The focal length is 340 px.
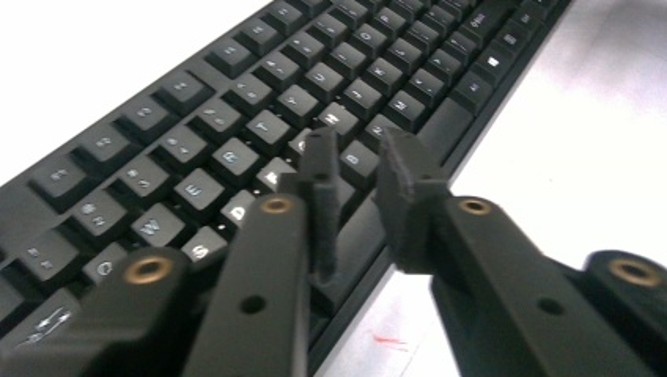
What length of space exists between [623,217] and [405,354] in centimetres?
13.3

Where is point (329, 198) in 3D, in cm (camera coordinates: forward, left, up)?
(8.0, 0.1, -0.2)

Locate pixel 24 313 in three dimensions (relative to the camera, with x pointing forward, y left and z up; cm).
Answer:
(10.5, 9.6, -3.9)

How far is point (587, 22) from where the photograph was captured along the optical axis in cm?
23.4

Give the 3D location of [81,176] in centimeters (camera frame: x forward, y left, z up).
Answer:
(12.3, 9.2, 0.4)

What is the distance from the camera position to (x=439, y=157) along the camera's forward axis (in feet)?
0.490

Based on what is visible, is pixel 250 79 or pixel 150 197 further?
pixel 250 79

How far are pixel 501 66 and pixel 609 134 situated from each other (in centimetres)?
7.7

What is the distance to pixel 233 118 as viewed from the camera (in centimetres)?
14.1

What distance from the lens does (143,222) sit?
4.67 inches

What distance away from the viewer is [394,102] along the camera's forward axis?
157 millimetres

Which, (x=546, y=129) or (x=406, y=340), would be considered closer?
(x=406, y=340)

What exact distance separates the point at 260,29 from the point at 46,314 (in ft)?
0.462

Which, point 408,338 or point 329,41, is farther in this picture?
point 329,41

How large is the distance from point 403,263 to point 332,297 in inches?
1.63

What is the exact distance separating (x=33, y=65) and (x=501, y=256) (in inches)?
8.53

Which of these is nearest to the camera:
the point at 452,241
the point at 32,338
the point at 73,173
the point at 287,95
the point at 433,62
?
the point at 452,241

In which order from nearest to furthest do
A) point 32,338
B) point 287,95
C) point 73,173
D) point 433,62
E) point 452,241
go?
1. point 452,241
2. point 32,338
3. point 73,173
4. point 287,95
5. point 433,62

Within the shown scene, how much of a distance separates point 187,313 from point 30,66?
17.9cm

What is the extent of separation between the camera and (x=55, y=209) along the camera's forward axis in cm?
12.0

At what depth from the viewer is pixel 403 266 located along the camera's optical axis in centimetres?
8.7

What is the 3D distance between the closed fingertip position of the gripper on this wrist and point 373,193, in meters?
0.033

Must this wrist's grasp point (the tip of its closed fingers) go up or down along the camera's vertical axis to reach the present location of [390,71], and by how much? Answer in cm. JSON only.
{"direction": "up", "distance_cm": 5.2}

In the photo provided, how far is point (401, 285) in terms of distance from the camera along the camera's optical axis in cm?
14.1

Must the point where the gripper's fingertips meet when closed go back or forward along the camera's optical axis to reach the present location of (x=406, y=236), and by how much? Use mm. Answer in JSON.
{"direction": "back", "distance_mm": 24}

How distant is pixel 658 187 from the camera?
179 mm

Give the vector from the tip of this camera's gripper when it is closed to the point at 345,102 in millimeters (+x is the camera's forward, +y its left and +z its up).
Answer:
(48, -1, 34)
